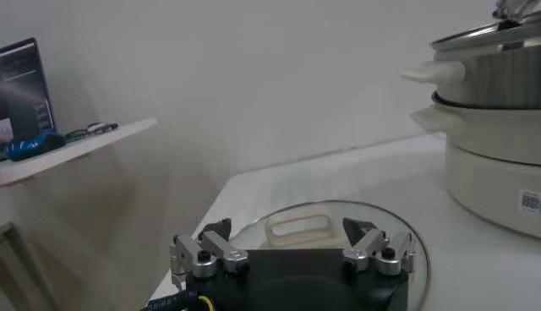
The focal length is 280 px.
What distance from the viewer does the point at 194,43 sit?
66.8 centimetres

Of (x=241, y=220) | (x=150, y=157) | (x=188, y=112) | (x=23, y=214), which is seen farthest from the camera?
(x=23, y=214)

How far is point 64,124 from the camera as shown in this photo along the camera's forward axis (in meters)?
0.775

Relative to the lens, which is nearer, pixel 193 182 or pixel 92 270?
pixel 193 182

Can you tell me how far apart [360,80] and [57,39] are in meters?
0.768

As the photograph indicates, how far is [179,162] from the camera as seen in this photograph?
0.777 m

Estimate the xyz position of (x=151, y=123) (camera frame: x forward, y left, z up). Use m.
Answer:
(0.627, 0.275, 0.078)

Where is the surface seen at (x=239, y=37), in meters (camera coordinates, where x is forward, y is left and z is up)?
(0.653, 0.079, 0.284)

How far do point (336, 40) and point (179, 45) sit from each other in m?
0.374

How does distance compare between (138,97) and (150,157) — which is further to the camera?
(150,157)

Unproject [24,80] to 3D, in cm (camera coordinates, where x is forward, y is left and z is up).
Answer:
(66.3, 59.9, 18.7)

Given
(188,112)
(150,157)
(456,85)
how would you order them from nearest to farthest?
(456,85) → (188,112) → (150,157)

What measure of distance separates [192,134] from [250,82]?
21.2 centimetres

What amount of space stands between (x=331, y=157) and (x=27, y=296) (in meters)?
1.175

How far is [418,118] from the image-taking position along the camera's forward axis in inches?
14.61

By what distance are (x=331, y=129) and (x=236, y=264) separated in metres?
0.583

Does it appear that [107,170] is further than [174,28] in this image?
Yes

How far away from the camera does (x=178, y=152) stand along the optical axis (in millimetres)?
767

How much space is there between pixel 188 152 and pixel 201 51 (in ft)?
0.872

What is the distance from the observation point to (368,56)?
25.03 inches

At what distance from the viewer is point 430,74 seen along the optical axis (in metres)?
0.312

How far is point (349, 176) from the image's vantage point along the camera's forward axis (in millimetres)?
567

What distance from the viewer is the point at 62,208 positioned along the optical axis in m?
0.881
